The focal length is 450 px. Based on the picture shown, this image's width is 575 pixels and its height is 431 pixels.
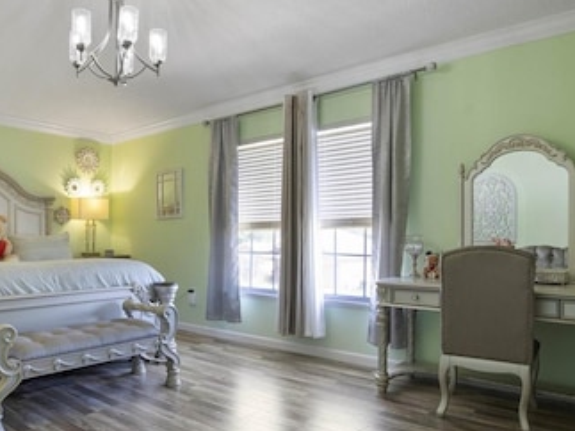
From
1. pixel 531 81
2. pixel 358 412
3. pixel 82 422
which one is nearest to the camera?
pixel 82 422

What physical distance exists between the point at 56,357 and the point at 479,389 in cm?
289

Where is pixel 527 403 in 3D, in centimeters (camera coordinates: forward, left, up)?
(271, -130, -106)

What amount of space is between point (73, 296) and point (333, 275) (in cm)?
224

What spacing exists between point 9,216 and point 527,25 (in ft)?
16.5

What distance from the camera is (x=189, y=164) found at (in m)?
5.10

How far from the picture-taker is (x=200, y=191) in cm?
499

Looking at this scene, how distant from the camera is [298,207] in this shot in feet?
13.5

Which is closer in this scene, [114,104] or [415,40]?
[415,40]

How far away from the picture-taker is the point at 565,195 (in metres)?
3.30

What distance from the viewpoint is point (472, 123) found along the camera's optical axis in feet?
11.9

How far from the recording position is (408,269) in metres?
3.72

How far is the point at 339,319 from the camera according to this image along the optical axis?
13.3 ft

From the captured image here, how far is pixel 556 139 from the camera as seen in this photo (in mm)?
3375

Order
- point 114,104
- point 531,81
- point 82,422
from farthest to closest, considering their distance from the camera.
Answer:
point 114,104 → point 531,81 → point 82,422

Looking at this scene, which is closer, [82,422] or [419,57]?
[82,422]

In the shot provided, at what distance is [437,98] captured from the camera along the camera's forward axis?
12.3 ft

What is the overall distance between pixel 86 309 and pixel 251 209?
6.61ft

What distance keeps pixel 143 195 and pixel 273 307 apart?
7.61ft

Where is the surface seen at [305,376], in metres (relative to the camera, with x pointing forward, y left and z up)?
(3.50, -0.11, -1.27)

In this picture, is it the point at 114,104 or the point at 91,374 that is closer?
the point at 91,374

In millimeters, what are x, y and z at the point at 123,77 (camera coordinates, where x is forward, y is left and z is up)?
(2486, 943, 771)

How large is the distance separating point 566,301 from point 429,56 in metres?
2.02
